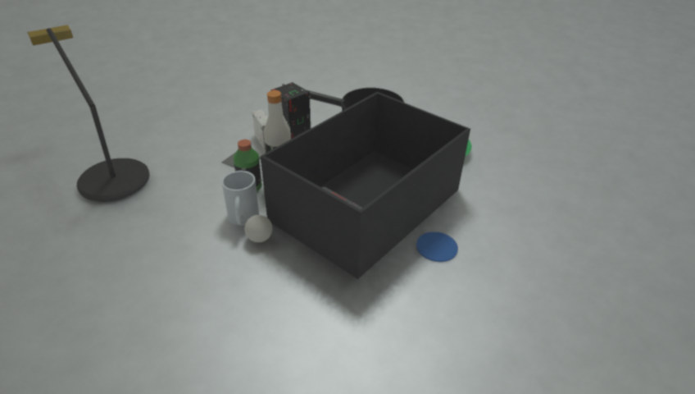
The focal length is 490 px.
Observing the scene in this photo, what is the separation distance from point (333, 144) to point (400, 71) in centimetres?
66.7

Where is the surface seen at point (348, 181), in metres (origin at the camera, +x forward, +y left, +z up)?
(1.200, -0.003, 0.037)

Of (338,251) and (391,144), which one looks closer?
(338,251)

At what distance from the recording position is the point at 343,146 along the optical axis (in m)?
1.19

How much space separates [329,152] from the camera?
1.15 meters

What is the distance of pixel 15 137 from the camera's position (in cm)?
133.3

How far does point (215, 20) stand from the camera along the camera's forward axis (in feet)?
6.79

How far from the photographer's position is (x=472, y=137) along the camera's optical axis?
4.514ft

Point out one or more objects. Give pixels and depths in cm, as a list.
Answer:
- mug (240, 199): 102.9 cm
- ball (258, 228): 99.7 cm
- bottle (247, 161): 111.1 cm
- coaster (437, 246): 102.8 cm

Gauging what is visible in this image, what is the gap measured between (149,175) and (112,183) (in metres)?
0.09

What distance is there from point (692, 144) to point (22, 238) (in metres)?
1.69

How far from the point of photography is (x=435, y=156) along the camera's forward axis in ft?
3.27

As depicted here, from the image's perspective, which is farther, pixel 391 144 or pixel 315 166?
pixel 391 144

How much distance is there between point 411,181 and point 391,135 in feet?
1.00

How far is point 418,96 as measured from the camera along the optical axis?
5.127ft

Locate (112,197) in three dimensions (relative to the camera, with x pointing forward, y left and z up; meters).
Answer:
(1.120, 0.533, -0.001)

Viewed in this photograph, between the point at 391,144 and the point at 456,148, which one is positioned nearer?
the point at 456,148

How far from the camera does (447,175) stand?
42.88 inches
